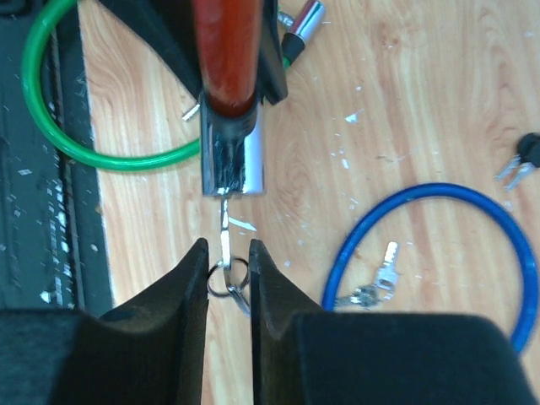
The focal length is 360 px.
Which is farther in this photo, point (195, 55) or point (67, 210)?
point (67, 210)

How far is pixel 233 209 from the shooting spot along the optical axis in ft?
1.00

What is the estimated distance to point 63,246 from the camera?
0.945ft

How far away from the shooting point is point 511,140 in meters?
0.34

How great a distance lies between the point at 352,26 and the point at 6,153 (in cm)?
32.2

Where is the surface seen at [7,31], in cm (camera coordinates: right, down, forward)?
(-22.7, -14.7, 29.5)

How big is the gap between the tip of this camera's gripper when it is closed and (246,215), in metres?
0.16

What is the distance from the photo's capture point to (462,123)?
33.8 cm

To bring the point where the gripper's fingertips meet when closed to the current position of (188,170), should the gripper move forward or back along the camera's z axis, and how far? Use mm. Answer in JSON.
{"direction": "forward", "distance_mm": 157}

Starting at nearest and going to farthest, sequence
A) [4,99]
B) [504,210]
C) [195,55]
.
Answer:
[195,55]
[4,99]
[504,210]

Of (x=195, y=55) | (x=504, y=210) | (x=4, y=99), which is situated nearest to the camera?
(x=195, y=55)

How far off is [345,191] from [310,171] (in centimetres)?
3.5

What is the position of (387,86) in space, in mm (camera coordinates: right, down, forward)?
(106, -105, 333)

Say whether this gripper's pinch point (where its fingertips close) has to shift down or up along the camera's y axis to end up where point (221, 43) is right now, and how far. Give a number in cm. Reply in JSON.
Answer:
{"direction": "up", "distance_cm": 5.0}

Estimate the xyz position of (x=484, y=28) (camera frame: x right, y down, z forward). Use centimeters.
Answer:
(20.0, -16.3, 34.9)

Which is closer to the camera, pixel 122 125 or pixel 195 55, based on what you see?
pixel 195 55

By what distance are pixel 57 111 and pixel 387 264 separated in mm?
312

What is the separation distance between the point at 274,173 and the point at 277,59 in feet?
0.60

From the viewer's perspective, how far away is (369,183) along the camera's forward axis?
0.32 metres

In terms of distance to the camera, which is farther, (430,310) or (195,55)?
(430,310)

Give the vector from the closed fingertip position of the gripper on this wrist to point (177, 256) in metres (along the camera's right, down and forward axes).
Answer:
(-0.061, 0.027, 0.149)

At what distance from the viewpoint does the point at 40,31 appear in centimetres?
29.3

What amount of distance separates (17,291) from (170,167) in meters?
0.16

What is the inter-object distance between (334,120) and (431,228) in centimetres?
12.7

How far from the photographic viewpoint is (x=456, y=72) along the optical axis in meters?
0.34

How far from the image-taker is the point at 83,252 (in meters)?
0.30

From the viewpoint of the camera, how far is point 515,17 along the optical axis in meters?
0.35
